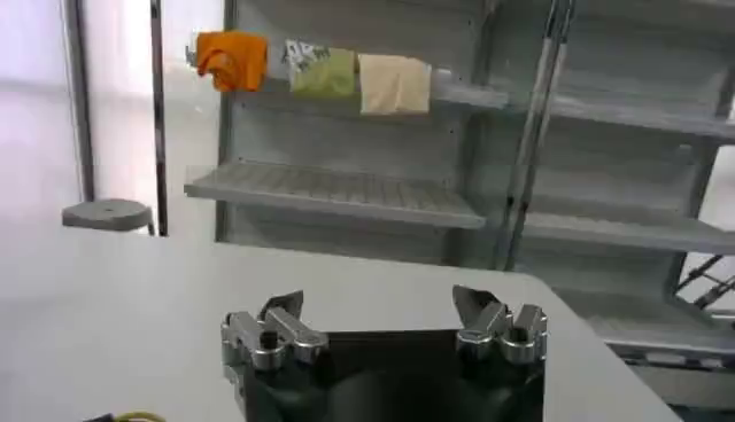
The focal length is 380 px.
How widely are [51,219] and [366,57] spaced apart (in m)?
1.73

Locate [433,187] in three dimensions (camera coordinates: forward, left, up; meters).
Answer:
(1.437, -0.231, 0.116)

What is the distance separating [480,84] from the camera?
53.76 inches

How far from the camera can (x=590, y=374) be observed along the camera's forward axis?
1.300 ft

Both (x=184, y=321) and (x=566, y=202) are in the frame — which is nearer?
(x=184, y=321)

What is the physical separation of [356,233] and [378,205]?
0.39 metres

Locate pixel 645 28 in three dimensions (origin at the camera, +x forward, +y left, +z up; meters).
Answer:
(1.328, -0.967, 0.671)

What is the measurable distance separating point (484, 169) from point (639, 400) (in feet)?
3.77

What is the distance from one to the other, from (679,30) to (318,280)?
1.59 meters

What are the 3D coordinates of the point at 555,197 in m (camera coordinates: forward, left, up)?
(1.510, -0.730, 0.081)

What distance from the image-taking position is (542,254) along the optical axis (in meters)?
1.55

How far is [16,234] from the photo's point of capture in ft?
1.77

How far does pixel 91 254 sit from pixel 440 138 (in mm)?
1173

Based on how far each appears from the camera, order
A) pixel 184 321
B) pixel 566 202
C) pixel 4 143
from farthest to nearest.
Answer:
pixel 4 143 → pixel 566 202 → pixel 184 321

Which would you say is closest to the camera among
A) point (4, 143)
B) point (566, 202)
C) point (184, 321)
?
point (184, 321)

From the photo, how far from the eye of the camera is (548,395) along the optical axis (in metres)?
0.36

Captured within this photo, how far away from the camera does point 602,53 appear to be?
1.36m

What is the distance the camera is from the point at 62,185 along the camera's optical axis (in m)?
1.73

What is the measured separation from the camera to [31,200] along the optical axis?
1748mm

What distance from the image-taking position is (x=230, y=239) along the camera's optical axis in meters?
1.51

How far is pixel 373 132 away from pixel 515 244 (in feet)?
2.18

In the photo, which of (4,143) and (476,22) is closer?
(476,22)

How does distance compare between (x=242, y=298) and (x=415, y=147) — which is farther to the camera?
(x=415, y=147)
